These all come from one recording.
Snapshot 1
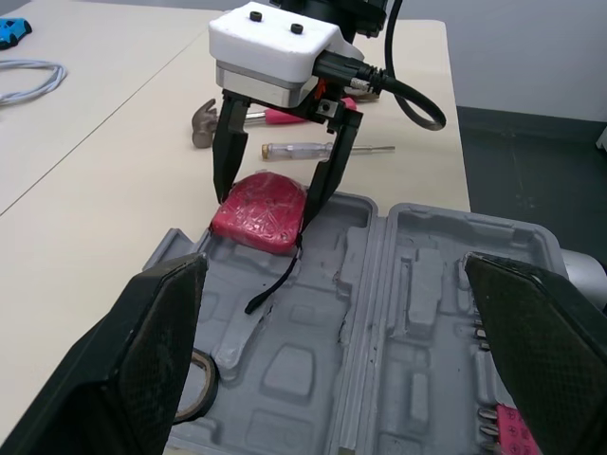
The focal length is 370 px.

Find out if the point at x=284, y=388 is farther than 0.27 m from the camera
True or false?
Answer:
False
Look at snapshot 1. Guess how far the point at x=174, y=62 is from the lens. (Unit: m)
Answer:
0.516 m
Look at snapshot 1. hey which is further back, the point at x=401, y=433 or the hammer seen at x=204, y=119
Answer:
The hammer seen at x=204, y=119
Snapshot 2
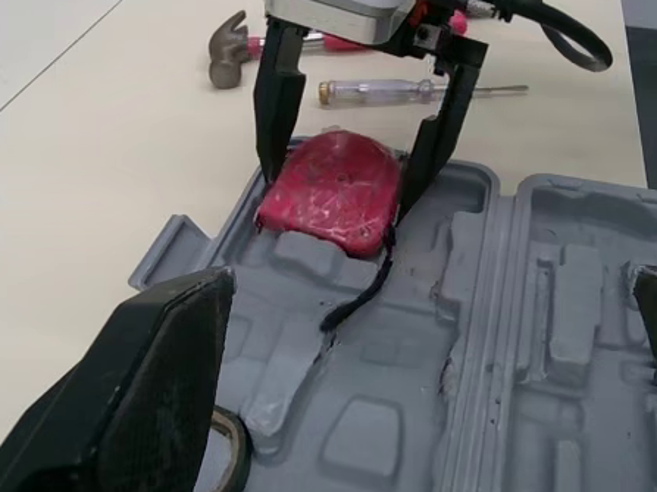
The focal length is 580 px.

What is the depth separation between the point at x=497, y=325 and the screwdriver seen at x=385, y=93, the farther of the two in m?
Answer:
0.130 m
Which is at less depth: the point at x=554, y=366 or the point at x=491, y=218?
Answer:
The point at x=554, y=366
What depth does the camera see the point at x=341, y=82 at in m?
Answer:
0.353 m
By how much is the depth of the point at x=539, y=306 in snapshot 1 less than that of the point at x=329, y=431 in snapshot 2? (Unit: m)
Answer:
0.142 m
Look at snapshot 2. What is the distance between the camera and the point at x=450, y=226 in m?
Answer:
0.263 m
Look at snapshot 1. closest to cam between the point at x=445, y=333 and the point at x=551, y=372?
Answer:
The point at x=551, y=372
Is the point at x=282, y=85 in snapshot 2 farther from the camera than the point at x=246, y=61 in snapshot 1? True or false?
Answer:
True
